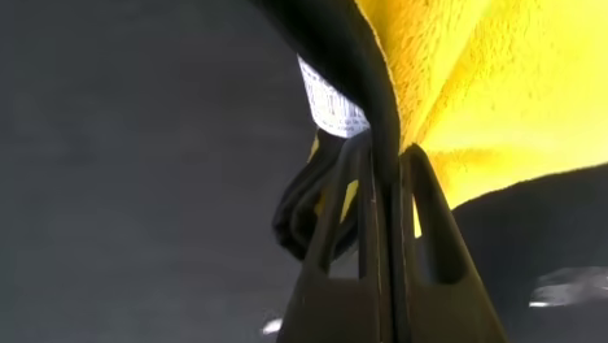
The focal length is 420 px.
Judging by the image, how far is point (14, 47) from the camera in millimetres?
174

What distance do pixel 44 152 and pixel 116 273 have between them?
8.1 cm

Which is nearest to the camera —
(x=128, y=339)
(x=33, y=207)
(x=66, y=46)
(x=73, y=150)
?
(x=66, y=46)

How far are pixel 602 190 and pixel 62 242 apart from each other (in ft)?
0.923

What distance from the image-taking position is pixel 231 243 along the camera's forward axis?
0.750ft

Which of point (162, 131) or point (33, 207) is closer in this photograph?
point (162, 131)

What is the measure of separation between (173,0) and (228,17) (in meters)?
0.021

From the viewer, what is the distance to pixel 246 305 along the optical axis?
259 millimetres

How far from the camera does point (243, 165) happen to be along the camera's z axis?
19.9 centimetres

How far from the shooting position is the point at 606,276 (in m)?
0.231

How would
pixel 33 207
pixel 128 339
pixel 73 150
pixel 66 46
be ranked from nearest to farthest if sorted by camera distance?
pixel 66 46
pixel 73 150
pixel 33 207
pixel 128 339

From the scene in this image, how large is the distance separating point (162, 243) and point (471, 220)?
164 mm

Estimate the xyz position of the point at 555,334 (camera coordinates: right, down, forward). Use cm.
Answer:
(17.0, 11.0, 26.4)

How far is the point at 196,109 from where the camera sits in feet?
0.603

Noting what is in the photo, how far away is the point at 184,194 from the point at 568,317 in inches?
9.76

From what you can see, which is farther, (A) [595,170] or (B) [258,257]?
(B) [258,257]

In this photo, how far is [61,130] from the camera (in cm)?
19.3

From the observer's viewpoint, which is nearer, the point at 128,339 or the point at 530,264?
the point at 530,264

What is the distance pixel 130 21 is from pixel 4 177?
0.107 metres

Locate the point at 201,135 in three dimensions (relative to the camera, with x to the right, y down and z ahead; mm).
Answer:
(-45, -16, 191)

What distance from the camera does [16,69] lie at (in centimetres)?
17.9

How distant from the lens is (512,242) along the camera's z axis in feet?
0.720

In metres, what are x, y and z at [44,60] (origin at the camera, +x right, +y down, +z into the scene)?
(-0.103, -0.044, 0.176)
